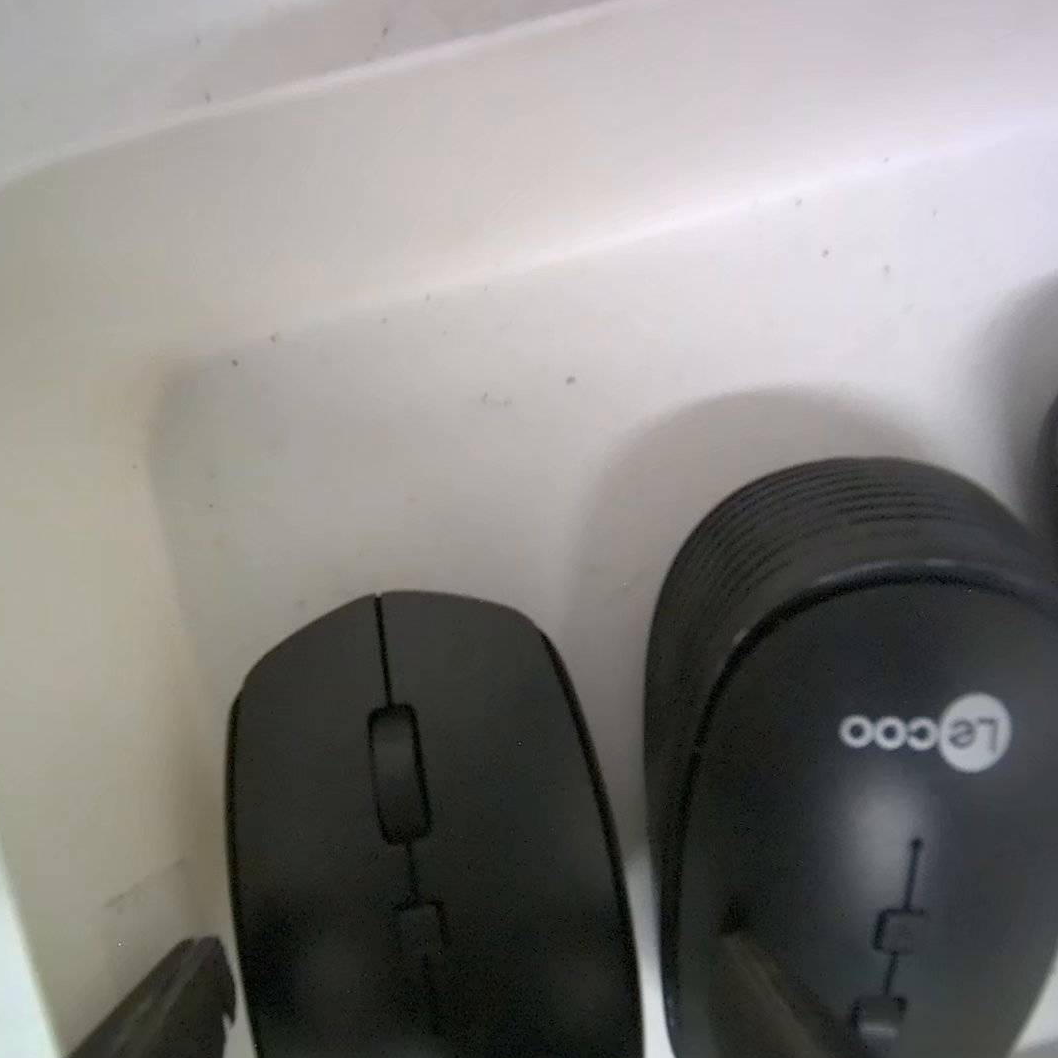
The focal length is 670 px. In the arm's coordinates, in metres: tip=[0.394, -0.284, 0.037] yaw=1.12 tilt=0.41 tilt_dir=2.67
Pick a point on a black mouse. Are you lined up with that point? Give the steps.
Black mouse: pixel (427, 876)
Going straight down, the gripper lands at: (474, 967)
Gap right in the image ~ -0.007 m
Gap up in the image ~ 0.016 m
Image right, in the arm's axes = (cos(yaw), sin(yaw)) = (cos(1.12), sin(1.12)) = (0.436, 0.900)
Image up, in the arm's axes = (-sin(yaw), cos(yaw)) = (-0.900, 0.436)
Move = gap right * image right + gap up * image up = -0.007 * (0.436, 0.900) + 0.016 * (-0.900, 0.436) = (-0.017, 0.001) m
Target = tip + move = (0.394, -0.284) + (-0.017, 0.001) = (0.377, -0.283) m
Length of the move = sqrt((-0.017)**2 + 0.001**2) = 0.017 m
Lined up (within 0.02 m)? 0.017 < 0.02, so yes
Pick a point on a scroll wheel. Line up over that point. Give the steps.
Scroll wheel: pixel (394, 723)
Going straight down, the gripper lands at: (474, 967)
Gap right in the image ~ -0.011 m
Gap up in the image ~ 0.034 m
Image right, in the arm's axes = (cos(yaw), sin(yaw)) = (cos(1.12), sin(1.12)) = (0.436, 0.900)
Image up, in the arm's axes = (-sin(yaw), cos(yaw)) = (-0.900, 0.436)
Move = gap right * image right + gap up * image up = -0.011 * (0.436, 0.900) + 0.034 * (-0.900, 0.436) = (-0.035, 0.005) m
Target = tip + move = (0.394, -0.284) + (-0.035, 0.005) = (0.359, -0.279) m
Length of the move = sqrt((-0.035)**2 + 0.005**2) = 0.035 m
Lined up to begin with (within 0.02 m)? 0.035 >= 0.02, so no
